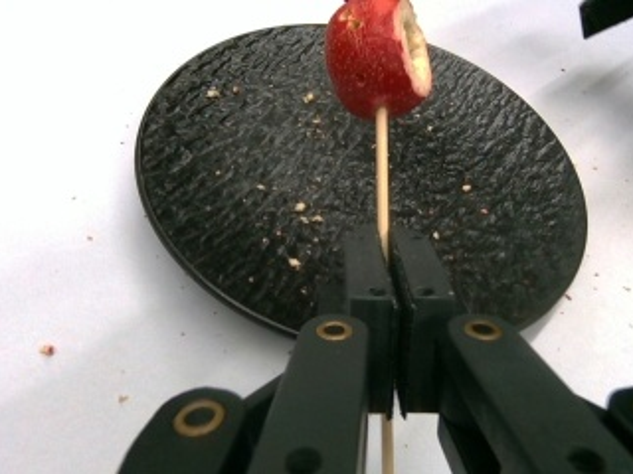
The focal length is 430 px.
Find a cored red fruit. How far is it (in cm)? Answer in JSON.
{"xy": [376, 54], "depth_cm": 9.8}
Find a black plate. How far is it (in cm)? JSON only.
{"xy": [256, 149], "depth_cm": 20.4}
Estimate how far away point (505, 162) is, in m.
0.223
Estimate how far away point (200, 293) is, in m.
0.169
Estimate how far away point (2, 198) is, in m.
0.179
